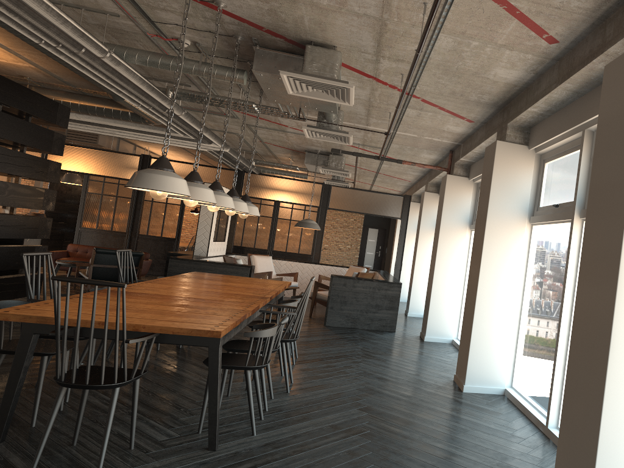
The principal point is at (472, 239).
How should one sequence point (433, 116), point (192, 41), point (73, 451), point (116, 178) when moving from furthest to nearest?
point (116, 178)
point (433, 116)
point (192, 41)
point (73, 451)

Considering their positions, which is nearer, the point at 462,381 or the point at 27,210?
the point at 462,381

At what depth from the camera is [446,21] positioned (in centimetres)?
373

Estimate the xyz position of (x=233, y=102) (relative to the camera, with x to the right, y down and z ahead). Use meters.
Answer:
(-2.90, -1.65, 6.11)

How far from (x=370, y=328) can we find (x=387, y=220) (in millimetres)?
11836

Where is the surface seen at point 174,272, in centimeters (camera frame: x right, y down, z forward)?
(-453, 50, 770)

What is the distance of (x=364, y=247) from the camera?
19.6 m

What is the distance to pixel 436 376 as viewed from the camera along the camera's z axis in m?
5.81

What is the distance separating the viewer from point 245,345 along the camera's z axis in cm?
410

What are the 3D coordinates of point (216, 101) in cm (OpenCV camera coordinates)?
(-308, -165, 609)

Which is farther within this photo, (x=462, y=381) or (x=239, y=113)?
(x=239, y=113)

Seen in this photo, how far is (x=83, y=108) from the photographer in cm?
727

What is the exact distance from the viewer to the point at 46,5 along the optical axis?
3479 millimetres

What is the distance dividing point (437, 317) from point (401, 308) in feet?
13.7

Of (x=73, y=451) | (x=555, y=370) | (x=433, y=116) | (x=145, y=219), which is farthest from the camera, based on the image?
(x=145, y=219)

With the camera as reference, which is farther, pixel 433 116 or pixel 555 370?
pixel 433 116

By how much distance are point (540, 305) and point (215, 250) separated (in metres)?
6.97

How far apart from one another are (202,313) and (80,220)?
1132cm

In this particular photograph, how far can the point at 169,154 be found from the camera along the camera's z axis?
13.6 meters

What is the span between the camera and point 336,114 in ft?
20.7

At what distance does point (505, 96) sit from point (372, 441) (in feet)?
11.5

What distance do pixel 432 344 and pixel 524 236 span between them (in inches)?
120

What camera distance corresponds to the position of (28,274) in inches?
143
